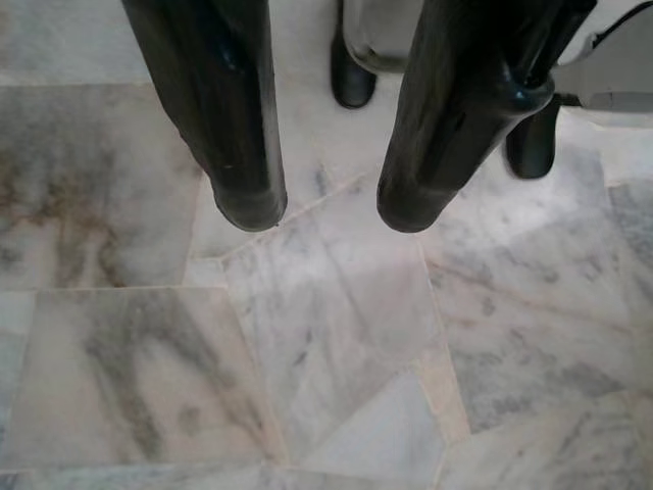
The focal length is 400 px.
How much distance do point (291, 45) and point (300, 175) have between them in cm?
19.0

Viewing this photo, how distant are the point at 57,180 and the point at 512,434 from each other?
2.842 ft

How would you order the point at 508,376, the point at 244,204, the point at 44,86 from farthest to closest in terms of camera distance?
the point at 508,376 > the point at 44,86 > the point at 244,204

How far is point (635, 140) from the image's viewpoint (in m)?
0.64

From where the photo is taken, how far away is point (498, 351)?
2.252 feet

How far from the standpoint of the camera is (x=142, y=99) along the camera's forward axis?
0.60 meters

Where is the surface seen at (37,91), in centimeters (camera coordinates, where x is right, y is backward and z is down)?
(-43.4, -59.8, -22.6)

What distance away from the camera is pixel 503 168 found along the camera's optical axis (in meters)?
0.64

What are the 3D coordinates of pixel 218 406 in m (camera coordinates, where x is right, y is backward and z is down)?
(-0.186, -0.684, 0.277)

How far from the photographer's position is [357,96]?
0.59m

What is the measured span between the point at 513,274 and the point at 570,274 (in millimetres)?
97

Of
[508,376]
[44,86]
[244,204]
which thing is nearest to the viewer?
[244,204]

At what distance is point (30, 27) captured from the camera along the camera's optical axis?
1.913 ft

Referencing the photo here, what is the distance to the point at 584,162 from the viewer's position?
2.102 ft

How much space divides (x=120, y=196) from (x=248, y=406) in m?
0.40

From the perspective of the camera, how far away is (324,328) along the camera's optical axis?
671 mm

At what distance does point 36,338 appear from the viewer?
2.155ft

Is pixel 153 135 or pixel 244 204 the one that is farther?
pixel 153 135

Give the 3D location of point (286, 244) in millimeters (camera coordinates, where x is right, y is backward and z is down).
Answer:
(-68, -647, 3)

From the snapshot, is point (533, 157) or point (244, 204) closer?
point (244, 204)

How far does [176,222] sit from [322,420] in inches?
16.20

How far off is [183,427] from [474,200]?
0.61m

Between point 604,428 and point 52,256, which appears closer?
point 52,256
